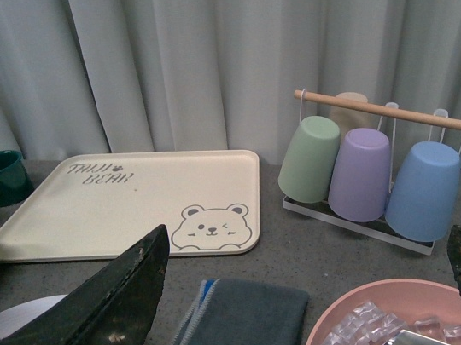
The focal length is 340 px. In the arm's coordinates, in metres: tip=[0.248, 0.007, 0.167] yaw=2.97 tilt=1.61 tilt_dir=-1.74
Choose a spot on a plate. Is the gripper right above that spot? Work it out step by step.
Plate: pixel (25, 314)
Spot straight below the gripper: below the image
Gap right in the image ≈ -0.276 m
Gap up in the image ≈ 0.156 m
Image right, in the arm's axes = (cos(yaw), sin(yaw)) = (cos(2.97), sin(2.97)) = (-0.985, 0.171)
Image up, in the arm's axes = (-sin(yaw), cos(yaw)) = (-0.171, -0.985)
Move = gap right · image right + gap up · image up = -0.276 · (-0.985, 0.171) + 0.156 · (-0.171, -0.985) = (0.245, -0.201) m
Target = tip + move = (0.248, 0.007) + (0.245, -0.201) = (0.493, -0.194) m
Distance to move = √(0.245² + (-0.201)²) = 0.317 m
Lined up (within 0.02 m)? 0.317 ≥ 0.02, so no
